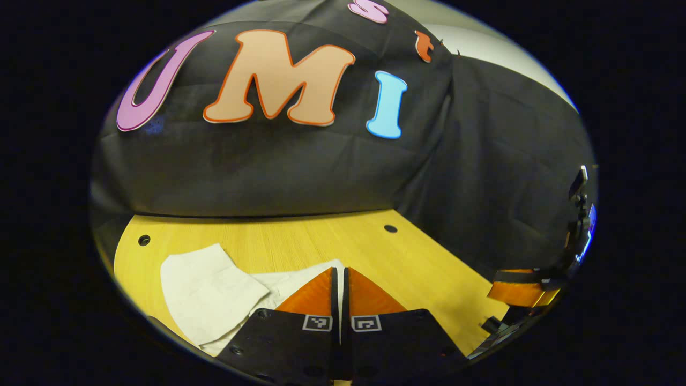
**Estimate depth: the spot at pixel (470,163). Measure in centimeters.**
Estimated at 52.3 cm.

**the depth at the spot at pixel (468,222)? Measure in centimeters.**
Roughly 55.3 cm from the viewpoint.

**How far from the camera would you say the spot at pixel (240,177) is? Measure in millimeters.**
It's roughly 333 mm from the lens.

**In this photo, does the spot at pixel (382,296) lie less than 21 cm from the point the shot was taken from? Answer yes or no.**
Yes.

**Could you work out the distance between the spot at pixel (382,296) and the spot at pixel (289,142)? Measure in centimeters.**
They're about 35.7 cm apart.

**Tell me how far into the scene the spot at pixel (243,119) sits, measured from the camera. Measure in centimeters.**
27.0 cm, roughly.

